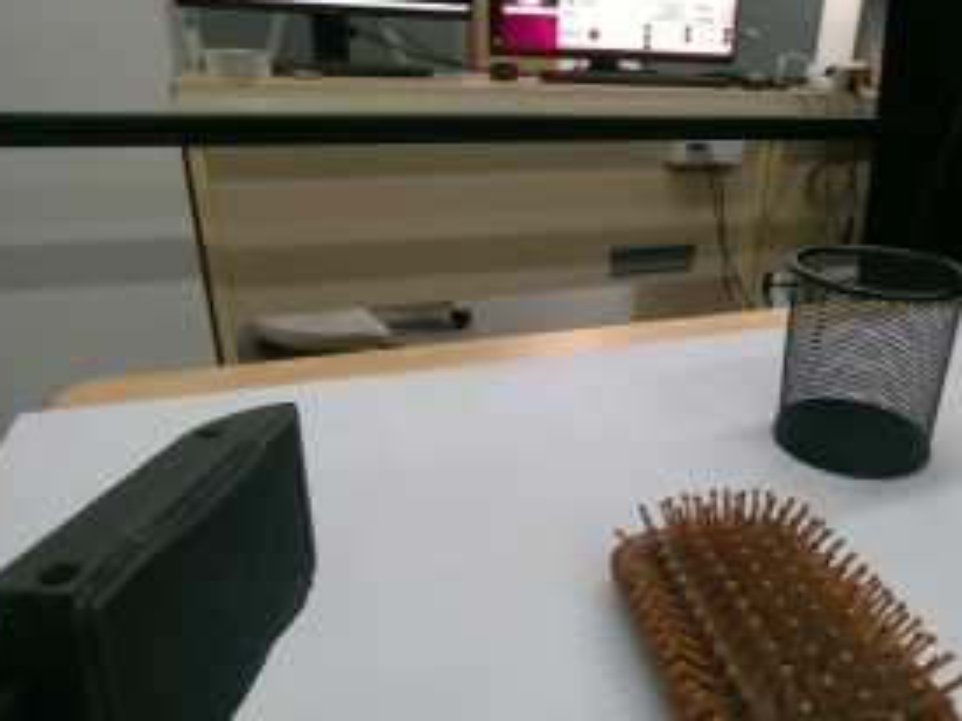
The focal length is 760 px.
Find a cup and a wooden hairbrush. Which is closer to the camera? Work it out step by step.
Cup: pixel (872, 295), depth: about 34.3 cm
Wooden hairbrush: pixel (785, 642), depth: about 22.7 cm
Depths: 22.7 < 34.3
Closer: wooden hairbrush
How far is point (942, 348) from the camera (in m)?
0.36
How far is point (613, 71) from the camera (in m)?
1.83
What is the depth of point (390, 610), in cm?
27.8
